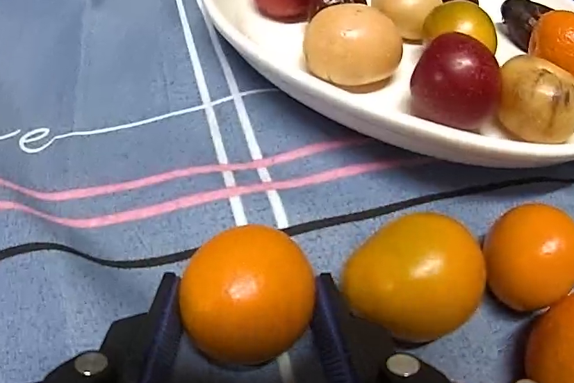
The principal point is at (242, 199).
**Find the orange mandarin in the camera frame (x right, y down, z forward) and report its coordinates in centimeters.**
0.1, 2.8, 9.9

